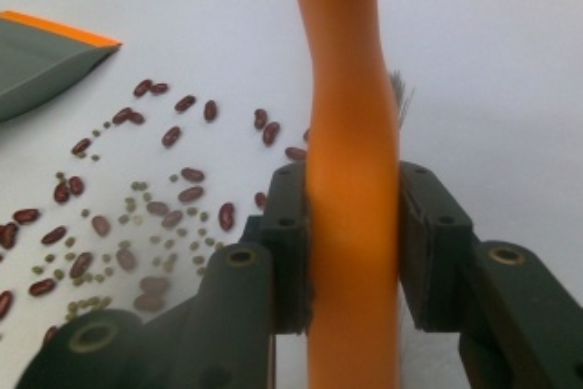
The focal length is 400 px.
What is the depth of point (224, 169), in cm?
24.3
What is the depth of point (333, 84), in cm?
9.0
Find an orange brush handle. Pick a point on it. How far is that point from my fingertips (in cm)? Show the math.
Where the fingertips would meet: at (344, 200), depth ≈ 11.2 cm
Orange brush handle: at (353, 159), depth ≈ 8.8 cm
Forward = object depth − fingertip depth = 8.8 − 11.2 = -2.4 cm
Right of the fingertips ≈ 0.0 cm
Down from the fingertips ≈ -1.1 cm
Straight-line distance = √(forward² + right² + down²) = √((-2.4)² + 0.0² + (-1.1)²) = 2.6 cm
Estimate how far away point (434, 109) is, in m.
0.24
